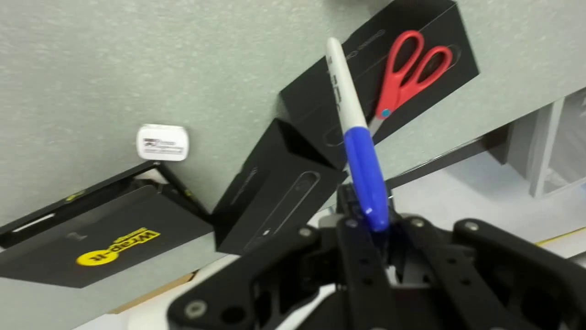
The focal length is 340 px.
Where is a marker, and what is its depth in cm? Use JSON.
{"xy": [369, 186], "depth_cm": 14.0}
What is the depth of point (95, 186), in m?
0.460
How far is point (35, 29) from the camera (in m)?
0.324
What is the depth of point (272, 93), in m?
0.436
